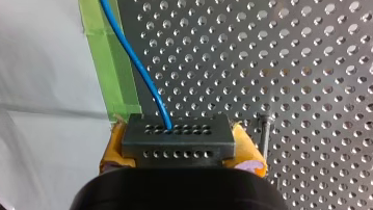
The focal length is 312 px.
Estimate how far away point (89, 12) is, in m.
0.366
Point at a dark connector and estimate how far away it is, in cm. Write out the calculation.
Pixel: (177, 141)
Edge pixels: (122, 140), (233, 140)
Size in pixels = 233 - 122 = 111 px
Physical size: about 4.2 cm
Distance from the camera = focal length * physical size / size in pixels = 312 * 4.2 / 111 = 11.8 cm
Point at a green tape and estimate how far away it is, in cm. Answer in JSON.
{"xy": [108, 54], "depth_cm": 38.1}
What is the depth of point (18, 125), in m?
0.499
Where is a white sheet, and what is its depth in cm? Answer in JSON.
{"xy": [18, 65], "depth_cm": 44.4}
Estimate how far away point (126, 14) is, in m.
0.353
